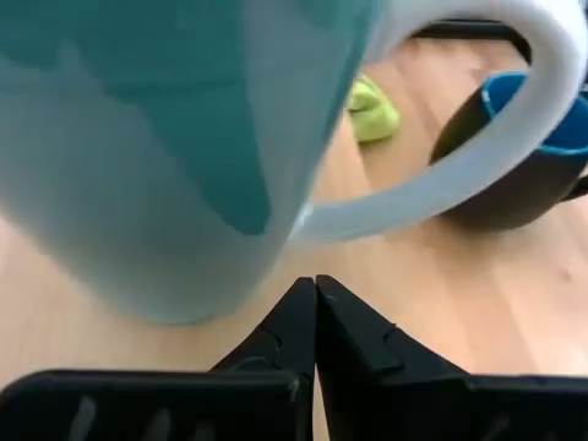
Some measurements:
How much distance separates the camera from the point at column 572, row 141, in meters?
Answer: 0.294m
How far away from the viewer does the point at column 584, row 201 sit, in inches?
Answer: 15.6in
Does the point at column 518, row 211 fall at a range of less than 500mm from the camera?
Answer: yes
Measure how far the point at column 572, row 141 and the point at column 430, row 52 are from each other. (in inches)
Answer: 10.6in
